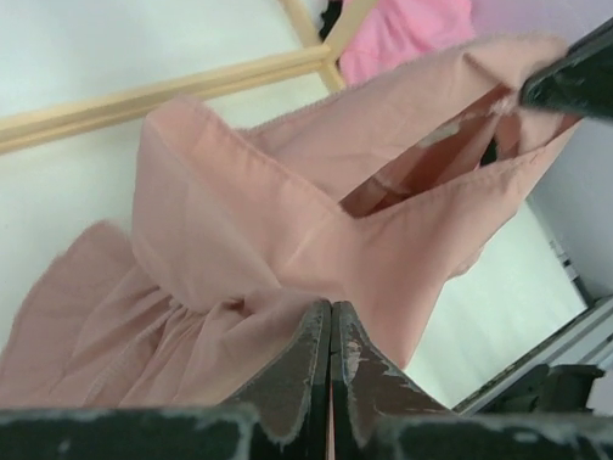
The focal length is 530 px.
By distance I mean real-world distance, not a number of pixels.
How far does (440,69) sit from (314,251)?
10.3 centimetres

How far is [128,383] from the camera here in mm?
422

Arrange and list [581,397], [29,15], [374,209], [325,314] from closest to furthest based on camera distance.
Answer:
[325,314]
[374,209]
[581,397]
[29,15]

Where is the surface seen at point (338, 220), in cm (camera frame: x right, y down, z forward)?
(1.6, -0.4, 25.9)

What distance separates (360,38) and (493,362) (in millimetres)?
443

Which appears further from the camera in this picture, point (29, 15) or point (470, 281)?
point (470, 281)

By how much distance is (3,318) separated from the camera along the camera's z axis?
467 mm

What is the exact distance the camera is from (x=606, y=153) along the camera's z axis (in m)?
0.721

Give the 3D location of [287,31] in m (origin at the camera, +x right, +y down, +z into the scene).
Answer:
(-0.024, -0.263, 0.706)

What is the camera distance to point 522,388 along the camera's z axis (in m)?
0.626

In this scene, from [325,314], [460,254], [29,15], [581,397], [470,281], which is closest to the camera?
[325,314]

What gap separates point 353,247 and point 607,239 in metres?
0.657

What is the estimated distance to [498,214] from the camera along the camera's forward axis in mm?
248

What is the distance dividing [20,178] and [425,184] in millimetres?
410

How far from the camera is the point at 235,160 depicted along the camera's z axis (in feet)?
0.875

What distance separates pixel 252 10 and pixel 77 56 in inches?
9.13

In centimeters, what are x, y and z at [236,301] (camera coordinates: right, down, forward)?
(-3.4, 3.5, 25.7)

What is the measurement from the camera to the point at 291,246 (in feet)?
0.839

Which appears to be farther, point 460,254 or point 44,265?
point 44,265

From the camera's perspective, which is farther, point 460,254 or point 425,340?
point 425,340

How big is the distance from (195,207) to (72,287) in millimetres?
279

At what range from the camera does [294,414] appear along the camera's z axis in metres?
0.072

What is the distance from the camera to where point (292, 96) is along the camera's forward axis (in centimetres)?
66.9
